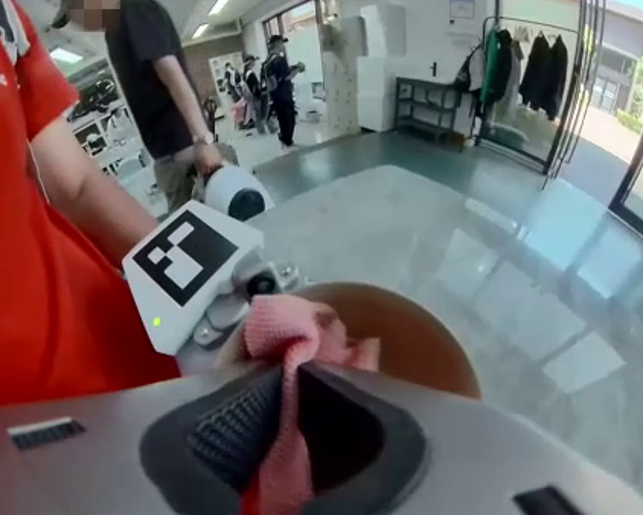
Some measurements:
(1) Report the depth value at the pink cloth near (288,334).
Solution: Around 8.2 cm.
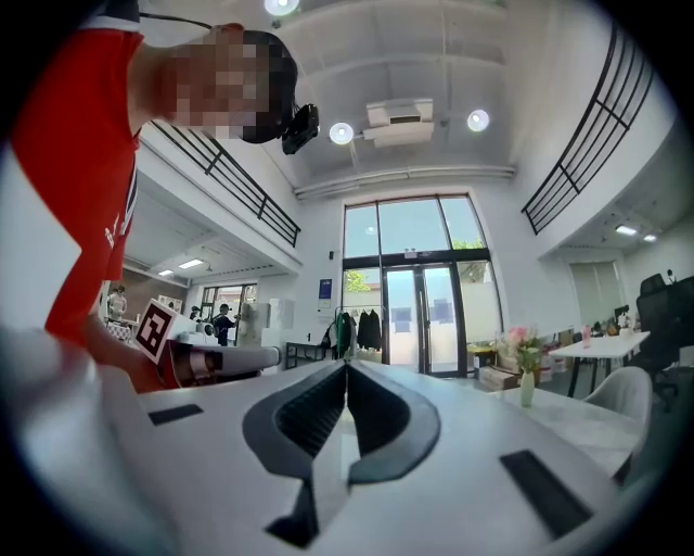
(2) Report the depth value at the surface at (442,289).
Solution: Around 327.9 cm.
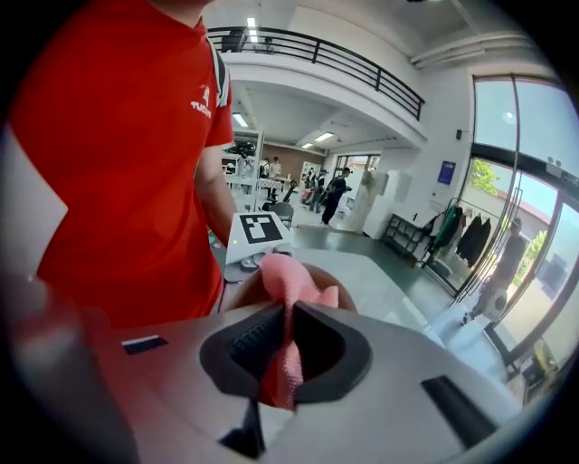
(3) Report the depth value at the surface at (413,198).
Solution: Around 234.3 cm.
